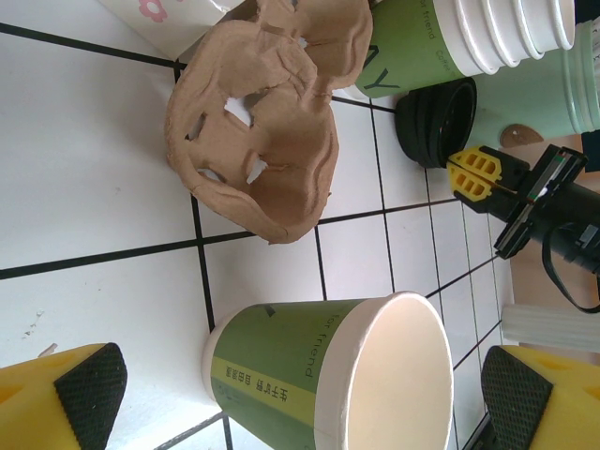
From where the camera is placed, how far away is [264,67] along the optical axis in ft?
0.699

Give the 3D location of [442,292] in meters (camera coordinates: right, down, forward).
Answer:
(0.170, 0.077, 0.435)

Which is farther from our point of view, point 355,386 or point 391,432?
point 355,386

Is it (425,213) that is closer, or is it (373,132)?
(373,132)

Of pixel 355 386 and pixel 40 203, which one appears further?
pixel 355 386

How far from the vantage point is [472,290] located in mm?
501

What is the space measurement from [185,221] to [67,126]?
0.071m

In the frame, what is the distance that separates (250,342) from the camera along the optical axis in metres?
0.178

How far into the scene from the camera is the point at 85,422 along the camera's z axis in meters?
0.080

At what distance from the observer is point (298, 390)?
141mm

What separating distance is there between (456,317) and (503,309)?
0.192 m

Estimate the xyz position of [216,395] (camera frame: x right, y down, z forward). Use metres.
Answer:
(-0.043, 0.088, 0.193)

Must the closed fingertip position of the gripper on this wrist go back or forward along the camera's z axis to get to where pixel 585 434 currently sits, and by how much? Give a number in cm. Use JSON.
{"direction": "back", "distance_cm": 3.1}

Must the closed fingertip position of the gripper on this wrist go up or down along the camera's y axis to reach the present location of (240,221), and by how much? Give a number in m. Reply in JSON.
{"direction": "up", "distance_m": 0.037}

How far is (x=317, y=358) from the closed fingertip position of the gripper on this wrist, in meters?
0.050

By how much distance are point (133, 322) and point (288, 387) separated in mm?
86

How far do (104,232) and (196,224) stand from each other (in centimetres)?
4.9

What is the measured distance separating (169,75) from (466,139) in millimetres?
299

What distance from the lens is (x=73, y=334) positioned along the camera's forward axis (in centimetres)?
16.2

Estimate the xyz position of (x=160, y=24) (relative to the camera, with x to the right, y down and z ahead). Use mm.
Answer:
(-68, -101, 183)

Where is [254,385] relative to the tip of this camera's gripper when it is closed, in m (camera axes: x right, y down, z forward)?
(-0.021, 0.036, 0.070)

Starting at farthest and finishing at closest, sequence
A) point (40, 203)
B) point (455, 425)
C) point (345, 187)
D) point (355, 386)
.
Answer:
point (455, 425)
point (345, 187)
point (355, 386)
point (40, 203)

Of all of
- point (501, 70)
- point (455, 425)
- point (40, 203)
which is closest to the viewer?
point (40, 203)

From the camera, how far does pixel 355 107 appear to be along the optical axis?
33.2cm

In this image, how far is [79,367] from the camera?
0.078 meters

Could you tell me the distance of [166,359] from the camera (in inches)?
7.52

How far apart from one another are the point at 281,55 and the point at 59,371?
19.0 cm
